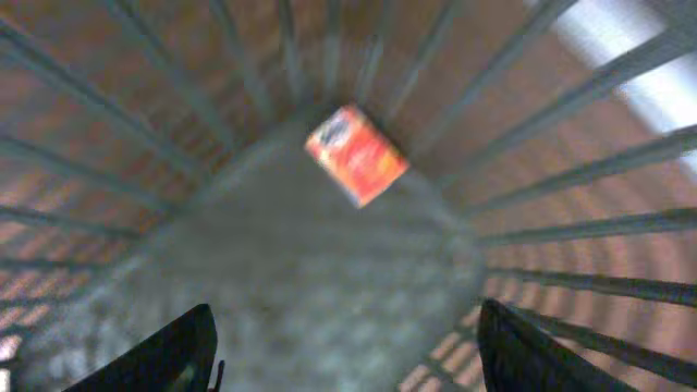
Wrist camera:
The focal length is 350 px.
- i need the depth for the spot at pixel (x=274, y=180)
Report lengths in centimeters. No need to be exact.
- 34 centimeters
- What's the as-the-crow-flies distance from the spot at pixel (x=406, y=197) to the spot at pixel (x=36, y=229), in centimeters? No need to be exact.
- 28 centimeters
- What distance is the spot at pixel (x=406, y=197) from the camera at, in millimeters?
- 352 millimeters
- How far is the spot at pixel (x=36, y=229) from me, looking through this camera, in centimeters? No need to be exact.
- 21 centimeters
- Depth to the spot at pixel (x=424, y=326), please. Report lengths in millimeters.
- 330 millimeters
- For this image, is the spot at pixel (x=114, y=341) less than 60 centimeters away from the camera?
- yes
